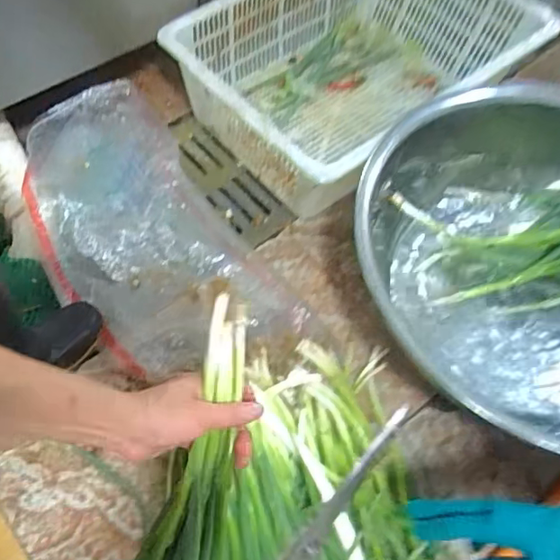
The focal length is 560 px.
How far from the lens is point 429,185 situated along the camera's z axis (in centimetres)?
101.5

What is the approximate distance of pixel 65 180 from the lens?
908 millimetres

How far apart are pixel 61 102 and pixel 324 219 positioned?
52.3cm

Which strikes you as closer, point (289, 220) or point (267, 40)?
point (289, 220)

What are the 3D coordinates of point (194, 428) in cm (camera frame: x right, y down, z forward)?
(-7.1, 11.6, 42.7)

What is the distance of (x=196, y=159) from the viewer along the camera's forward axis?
1.078 metres

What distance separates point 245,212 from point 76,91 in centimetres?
38.7

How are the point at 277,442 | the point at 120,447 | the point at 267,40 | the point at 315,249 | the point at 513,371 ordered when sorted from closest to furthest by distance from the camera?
the point at 120,447 → the point at 277,442 → the point at 513,371 → the point at 315,249 → the point at 267,40

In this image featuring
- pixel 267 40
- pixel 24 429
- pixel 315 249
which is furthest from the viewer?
pixel 267 40

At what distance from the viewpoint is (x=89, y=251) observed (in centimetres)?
88.7

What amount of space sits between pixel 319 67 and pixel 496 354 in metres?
0.686

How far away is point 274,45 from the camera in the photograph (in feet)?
3.921

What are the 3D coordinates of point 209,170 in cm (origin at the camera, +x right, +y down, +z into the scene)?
(-14.8, -21.0, 107.6)

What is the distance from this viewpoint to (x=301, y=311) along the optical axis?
869mm

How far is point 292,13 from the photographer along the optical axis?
1.173 meters

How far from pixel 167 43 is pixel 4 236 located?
0.434 m

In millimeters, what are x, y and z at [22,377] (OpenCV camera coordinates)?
(-177, 67, 354)

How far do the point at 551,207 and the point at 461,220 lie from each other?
0.133m

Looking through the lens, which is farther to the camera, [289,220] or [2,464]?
[289,220]

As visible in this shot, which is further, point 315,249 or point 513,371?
point 315,249

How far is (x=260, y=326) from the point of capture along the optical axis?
0.870 m

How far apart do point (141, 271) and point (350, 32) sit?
28.76 inches

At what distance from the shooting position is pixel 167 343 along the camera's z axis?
83.0 centimetres
